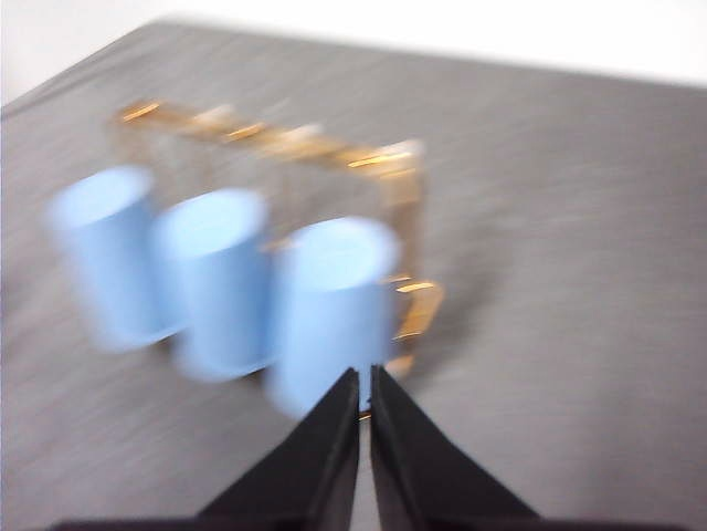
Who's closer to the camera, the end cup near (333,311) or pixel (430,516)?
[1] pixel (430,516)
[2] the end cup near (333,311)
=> [1]
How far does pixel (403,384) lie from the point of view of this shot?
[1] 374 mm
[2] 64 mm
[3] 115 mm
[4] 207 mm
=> [1]
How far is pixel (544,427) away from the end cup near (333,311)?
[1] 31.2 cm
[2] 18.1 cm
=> [2]
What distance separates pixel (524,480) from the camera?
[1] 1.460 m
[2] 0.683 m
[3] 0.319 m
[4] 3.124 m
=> [3]
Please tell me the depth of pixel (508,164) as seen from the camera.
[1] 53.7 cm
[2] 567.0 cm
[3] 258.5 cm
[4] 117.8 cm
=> [1]
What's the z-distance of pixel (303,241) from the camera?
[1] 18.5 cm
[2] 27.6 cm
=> [2]
